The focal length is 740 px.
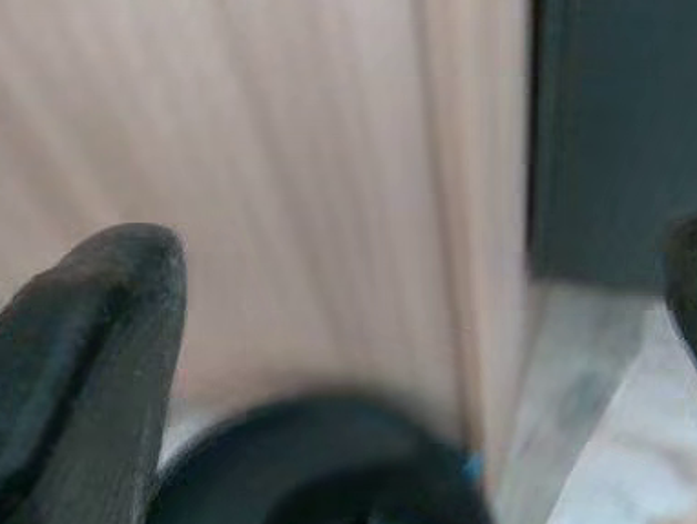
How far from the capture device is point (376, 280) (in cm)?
49.8

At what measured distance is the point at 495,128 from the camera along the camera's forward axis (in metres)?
0.429

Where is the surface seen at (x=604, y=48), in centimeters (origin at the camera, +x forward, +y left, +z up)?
(48.3, -16.7, 14.0)

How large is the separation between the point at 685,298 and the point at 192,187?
420 millimetres

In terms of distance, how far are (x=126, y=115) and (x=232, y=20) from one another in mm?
119

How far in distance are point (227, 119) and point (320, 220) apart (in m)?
0.087

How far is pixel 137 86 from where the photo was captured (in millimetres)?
423

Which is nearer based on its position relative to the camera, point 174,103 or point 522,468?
point 174,103

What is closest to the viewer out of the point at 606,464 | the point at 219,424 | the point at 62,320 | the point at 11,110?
the point at 62,320

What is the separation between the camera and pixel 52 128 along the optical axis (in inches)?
19.06

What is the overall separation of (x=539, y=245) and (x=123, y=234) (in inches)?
23.48

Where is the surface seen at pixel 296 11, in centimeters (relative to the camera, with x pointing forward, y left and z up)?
(34.4, 2.4, 11.6)

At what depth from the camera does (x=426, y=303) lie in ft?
1.640

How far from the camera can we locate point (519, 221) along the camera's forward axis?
56.5 centimetres

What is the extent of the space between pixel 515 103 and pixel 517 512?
479mm

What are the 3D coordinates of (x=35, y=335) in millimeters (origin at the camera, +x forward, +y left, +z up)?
(68, 29, -7)

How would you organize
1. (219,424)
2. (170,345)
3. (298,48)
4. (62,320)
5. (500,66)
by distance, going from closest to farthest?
(62,320) < (170,345) < (298,48) < (500,66) < (219,424)

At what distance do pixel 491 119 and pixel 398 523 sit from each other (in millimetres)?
424

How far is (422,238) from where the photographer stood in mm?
447

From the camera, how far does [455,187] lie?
403 mm

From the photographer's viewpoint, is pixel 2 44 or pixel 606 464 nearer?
pixel 2 44

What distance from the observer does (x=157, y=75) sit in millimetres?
411

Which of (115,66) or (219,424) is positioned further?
(219,424)
